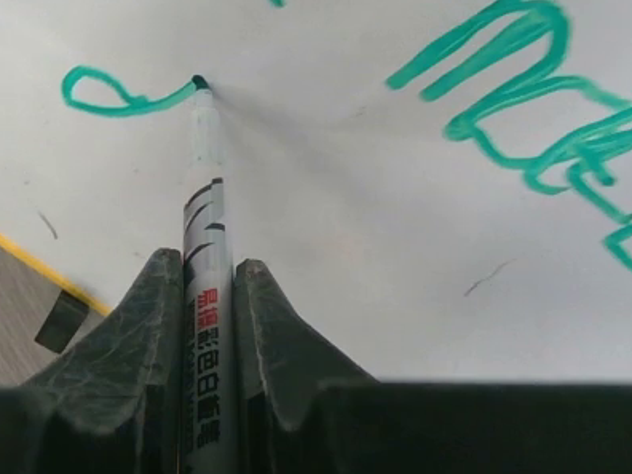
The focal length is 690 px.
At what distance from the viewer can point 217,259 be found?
0.136 metres

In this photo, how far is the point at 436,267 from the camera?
0.638 ft

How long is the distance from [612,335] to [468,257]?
1.68 inches

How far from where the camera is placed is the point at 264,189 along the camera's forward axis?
0.193m

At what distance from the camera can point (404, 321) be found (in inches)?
8.50

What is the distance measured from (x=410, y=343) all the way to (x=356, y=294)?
0.082ft

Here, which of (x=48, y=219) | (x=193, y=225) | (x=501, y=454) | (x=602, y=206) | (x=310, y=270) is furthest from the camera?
(x=48, y=219)

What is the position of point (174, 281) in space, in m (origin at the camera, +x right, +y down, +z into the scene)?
(-0.026, 0.008, 0.127)

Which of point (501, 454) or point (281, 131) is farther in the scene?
point (281, 131)

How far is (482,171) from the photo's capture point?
166mm

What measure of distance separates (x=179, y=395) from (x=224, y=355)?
0.011 metres

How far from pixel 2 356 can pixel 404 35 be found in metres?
0.236

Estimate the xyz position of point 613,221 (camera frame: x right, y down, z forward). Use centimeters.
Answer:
(6.7, -0.4, 16.6)

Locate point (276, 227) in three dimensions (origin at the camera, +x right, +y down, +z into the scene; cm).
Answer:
(-1.2, -0.3, 20.3)

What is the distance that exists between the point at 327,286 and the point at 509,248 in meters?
0.058

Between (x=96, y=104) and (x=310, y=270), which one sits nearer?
(x=96, y=104)

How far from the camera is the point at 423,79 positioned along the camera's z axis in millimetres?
153

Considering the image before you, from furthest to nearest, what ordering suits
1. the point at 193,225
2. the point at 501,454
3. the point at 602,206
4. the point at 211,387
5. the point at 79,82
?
the point at 79,82 → the point at 602,206 → the point at 193,225 → the point at 211,387 → the point at 501,454

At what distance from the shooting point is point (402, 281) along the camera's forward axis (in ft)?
0.667

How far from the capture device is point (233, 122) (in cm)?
17.8

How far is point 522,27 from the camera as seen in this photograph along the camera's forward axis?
0.139 m
